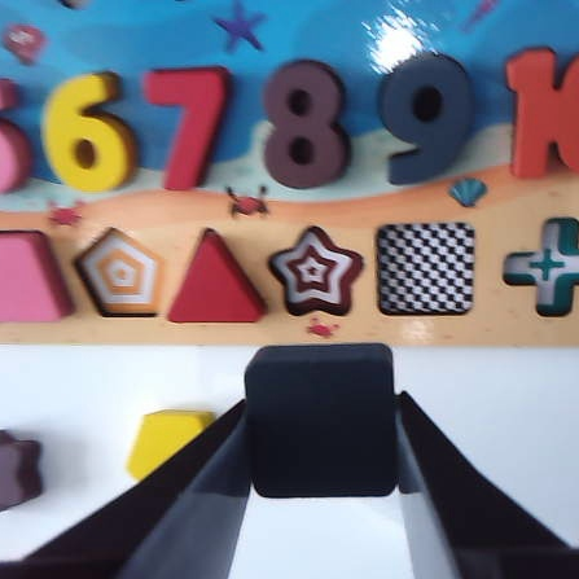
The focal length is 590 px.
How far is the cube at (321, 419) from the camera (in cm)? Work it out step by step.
Physical span ≈ 3.0 cm
Endpoints: (319, 345), (324, 496)
Span in the image = √((324 − 319)² + (496 − 345)²) = 151 px
Distance from the camera = focal length × physical span / span in the image = 590 × 3.0 / 151 = 11.7 cm
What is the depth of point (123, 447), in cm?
25.3
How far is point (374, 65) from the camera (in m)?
0.196
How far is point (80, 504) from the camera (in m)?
0.256
